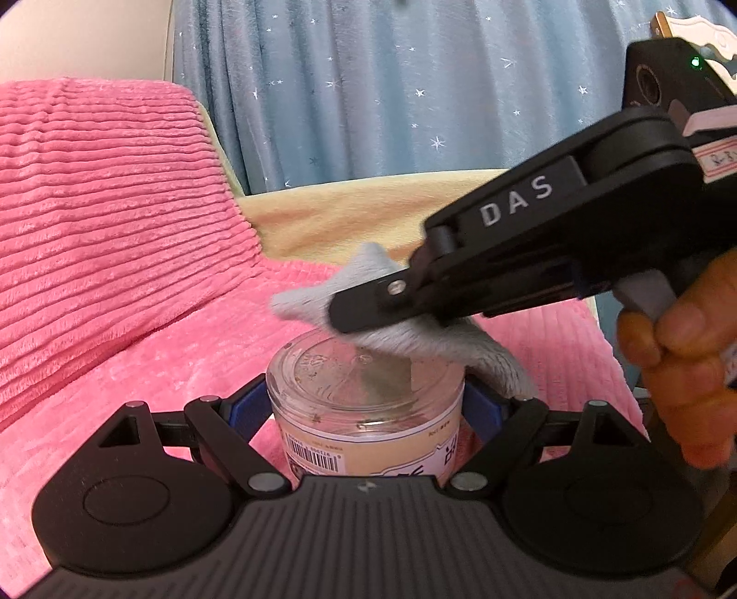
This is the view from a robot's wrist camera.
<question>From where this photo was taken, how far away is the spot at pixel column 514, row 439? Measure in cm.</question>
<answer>7.3 centimetres.</answer>
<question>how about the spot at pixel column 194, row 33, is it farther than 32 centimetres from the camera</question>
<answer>Yes.</answer>
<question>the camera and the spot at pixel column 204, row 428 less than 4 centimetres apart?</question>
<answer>No.</answer>
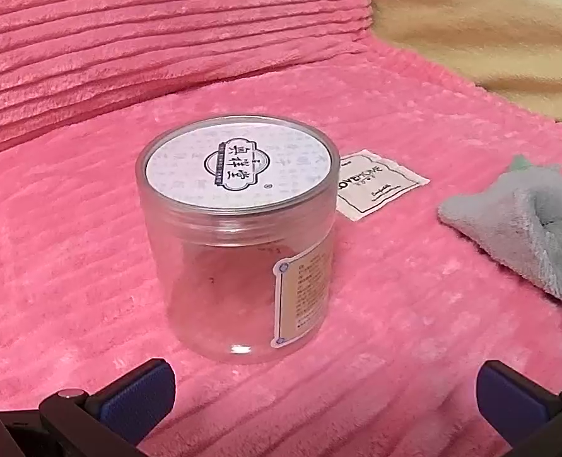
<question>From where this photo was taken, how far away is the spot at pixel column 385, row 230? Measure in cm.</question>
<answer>29.4 centimetres.</answer>
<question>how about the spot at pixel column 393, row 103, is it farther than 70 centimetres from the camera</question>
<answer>No.</answer>
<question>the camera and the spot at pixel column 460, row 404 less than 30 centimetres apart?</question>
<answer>Yes.</answer>
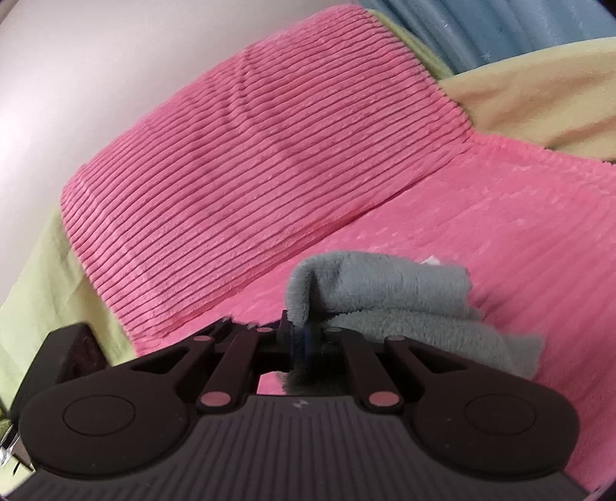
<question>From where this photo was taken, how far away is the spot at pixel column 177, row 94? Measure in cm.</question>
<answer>49.6 centimetres.</answer>
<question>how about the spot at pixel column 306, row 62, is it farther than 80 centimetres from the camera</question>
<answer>No.</answer>
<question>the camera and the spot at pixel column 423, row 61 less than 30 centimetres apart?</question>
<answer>No.</answer>
